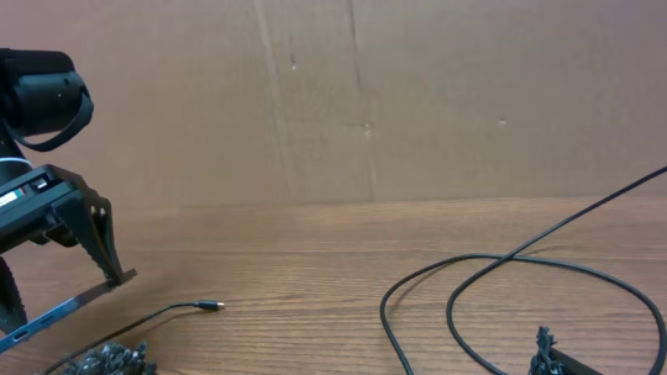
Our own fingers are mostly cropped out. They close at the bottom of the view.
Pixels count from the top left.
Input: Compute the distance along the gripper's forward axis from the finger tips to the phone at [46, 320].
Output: Approx. 14.3 centimeters
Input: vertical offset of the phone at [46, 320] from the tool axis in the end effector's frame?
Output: Down 10.2 centimeters
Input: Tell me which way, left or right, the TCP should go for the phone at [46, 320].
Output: Left
